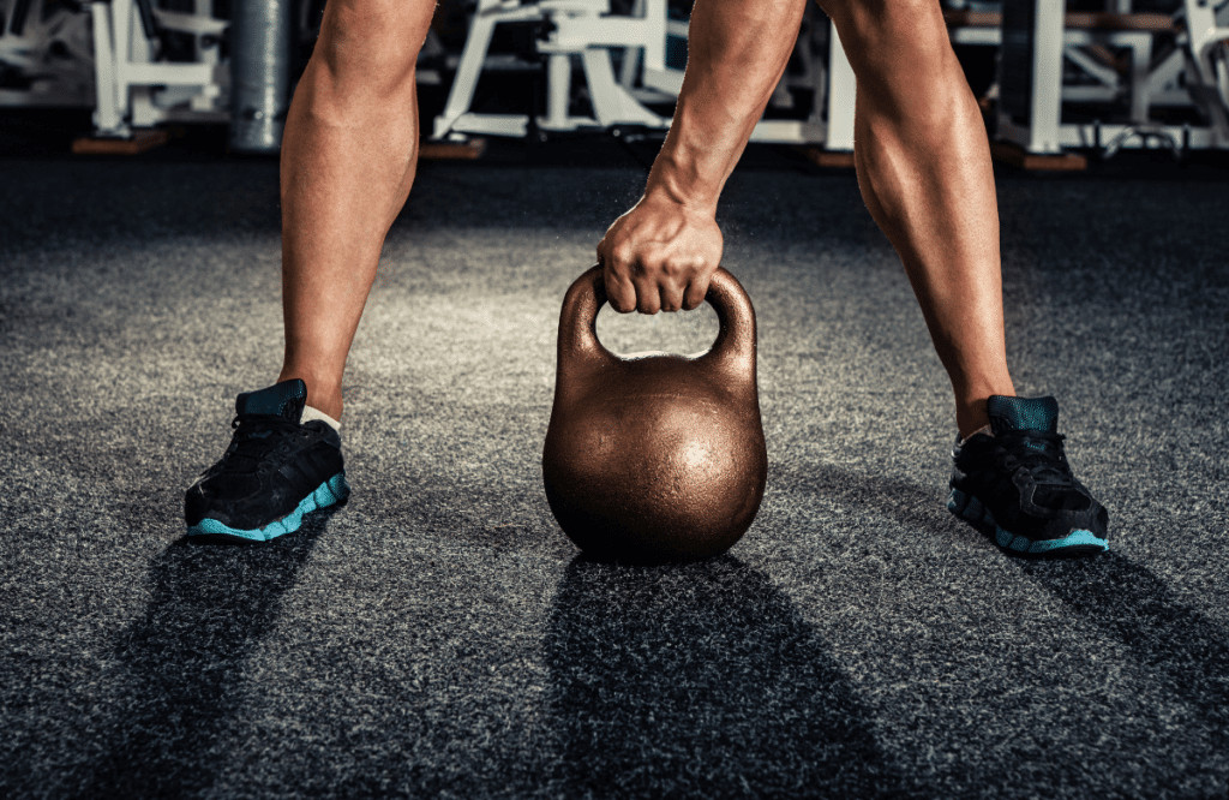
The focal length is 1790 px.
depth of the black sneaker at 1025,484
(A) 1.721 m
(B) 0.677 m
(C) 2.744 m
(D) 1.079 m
(A) 1.721 m

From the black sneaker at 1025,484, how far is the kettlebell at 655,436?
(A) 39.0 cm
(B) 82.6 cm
(A) 39.0 cm

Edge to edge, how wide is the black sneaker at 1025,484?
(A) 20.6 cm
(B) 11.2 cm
(B) 11.2 cm

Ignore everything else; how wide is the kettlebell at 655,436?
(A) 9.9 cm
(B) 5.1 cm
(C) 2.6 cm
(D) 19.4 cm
(D) 19.4 cm

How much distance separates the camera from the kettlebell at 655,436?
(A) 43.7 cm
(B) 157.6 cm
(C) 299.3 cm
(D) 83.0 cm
(B) 157.6 cm

